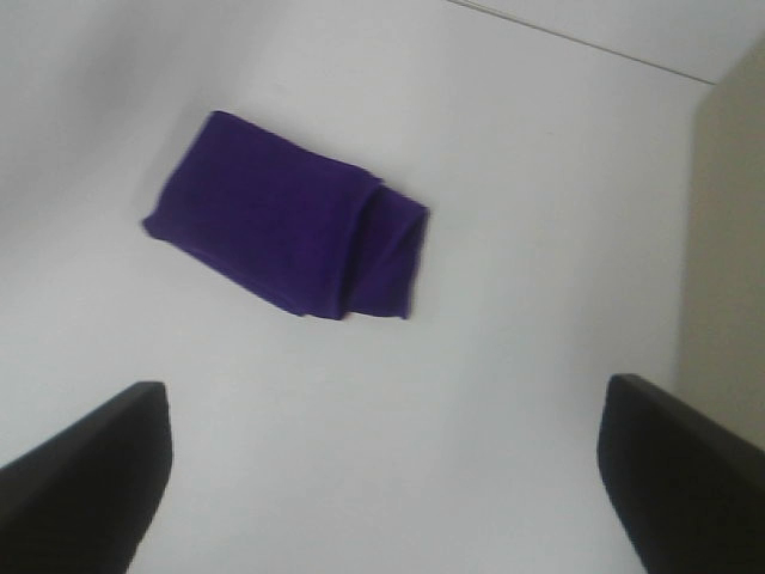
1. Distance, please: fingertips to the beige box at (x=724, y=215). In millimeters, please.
374 millimetres.
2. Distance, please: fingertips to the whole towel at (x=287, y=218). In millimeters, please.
349 millimetres.
